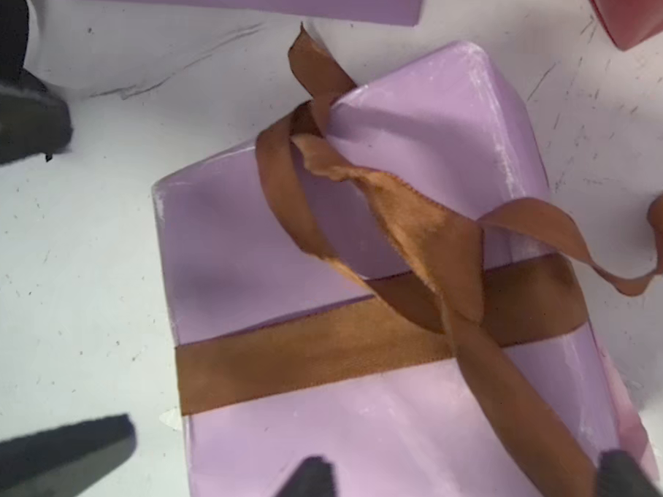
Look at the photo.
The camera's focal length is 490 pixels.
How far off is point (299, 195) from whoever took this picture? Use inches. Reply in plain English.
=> Point (299, 195) lies at roughly 5.9 in from the camera.
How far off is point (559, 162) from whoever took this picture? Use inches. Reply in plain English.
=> The camera sees point (559, 162) at a depth of 7.9 in.
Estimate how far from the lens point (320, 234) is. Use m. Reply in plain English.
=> Along the camera's viewing axis, point (320, 234) is 0.150 m out.
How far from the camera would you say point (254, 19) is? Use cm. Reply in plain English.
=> Point (254, 19) sits 28.2 cm from the camera.
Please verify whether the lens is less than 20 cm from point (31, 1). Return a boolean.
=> False
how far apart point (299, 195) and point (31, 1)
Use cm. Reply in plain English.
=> Point (299, 195) and point (31, 1) sit about 30.6 cm from each other.
